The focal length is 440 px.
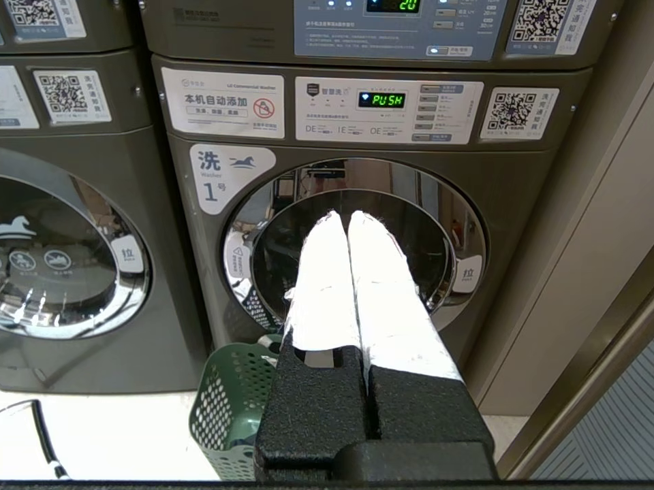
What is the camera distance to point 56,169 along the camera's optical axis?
0.77 m

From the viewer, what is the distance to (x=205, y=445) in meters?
0.95

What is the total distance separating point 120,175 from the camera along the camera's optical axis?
0.79 m

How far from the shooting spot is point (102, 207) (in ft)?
2.74

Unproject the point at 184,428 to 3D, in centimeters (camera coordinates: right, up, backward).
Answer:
(-40.4, -51.9, -123.0)

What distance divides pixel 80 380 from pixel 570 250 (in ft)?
4.18

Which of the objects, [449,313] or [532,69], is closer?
[532,69]

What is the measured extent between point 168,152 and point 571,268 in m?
0.82

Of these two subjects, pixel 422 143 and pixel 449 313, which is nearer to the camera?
pixel 422 143

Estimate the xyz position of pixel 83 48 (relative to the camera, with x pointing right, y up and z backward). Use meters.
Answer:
(-0.363, 0.293, -0.640)

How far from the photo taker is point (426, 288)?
95.0 cm

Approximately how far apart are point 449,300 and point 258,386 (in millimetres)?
566

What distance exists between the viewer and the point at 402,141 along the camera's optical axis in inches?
28.17

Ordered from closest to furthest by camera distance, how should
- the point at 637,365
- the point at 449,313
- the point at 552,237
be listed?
1. the point at 637,365
2. the point at 552,237
3. the point at 449,313

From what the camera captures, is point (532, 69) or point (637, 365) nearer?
point (637, 365)

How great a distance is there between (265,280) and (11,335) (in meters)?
0.69

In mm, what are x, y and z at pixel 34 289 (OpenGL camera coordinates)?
(-671, -102, -979)

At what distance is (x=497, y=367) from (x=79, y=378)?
3.739 feet

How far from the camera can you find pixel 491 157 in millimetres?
746

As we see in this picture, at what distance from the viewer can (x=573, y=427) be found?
0.61 meters

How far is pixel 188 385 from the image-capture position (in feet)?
4.18

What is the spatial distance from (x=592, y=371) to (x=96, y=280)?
0.95 metres

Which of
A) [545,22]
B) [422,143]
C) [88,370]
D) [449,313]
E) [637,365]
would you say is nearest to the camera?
[637,365]
